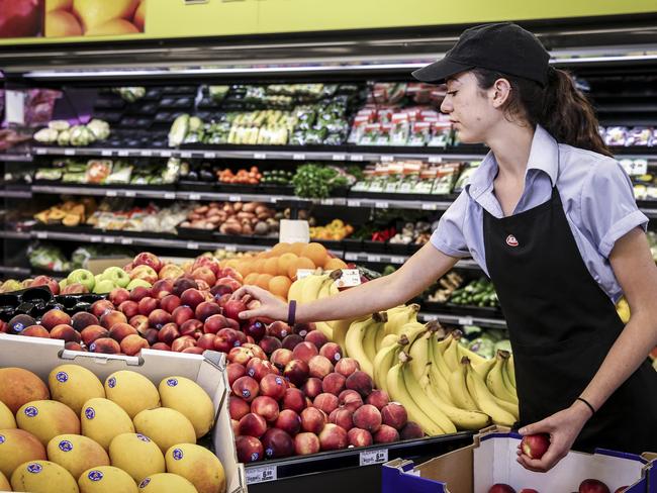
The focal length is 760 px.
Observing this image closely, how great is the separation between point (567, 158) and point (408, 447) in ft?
2.81

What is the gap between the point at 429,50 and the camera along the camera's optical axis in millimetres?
5176

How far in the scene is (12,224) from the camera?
698cm

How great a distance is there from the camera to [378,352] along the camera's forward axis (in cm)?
249

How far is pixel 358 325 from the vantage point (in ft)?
8.30

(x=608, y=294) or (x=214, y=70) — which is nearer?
(x=608, y=294)

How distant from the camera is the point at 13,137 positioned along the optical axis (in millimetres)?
6961

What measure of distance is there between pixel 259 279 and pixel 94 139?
4.44 metres

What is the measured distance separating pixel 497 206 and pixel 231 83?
5255 millimetres

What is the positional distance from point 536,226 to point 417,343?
718mm

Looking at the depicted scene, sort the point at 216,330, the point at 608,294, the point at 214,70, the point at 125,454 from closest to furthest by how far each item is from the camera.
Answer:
the point at 125,454, the point at 608,294, the point at 216,330, the point at 214,70

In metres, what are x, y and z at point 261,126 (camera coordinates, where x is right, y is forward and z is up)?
(-0.57, 6.47, 1.02)

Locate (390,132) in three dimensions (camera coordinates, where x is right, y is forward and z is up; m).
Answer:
(0.49, 5.96, 0.89)

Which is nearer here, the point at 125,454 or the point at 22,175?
the point at 125,454

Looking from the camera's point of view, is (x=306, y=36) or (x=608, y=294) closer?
(x=608, y=294)

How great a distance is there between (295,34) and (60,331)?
391 cm

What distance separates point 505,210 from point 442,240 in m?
0.24

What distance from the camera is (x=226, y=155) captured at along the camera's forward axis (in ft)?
20.4

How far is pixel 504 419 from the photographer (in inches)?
89.7

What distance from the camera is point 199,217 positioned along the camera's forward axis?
6.57 meters

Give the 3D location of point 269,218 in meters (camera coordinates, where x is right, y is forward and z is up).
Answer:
(-0.49, 6.34, 0.23)

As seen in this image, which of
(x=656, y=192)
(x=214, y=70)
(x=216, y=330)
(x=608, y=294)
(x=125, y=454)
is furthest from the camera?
(x=214, y=70)

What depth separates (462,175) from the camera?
5805 millimetres
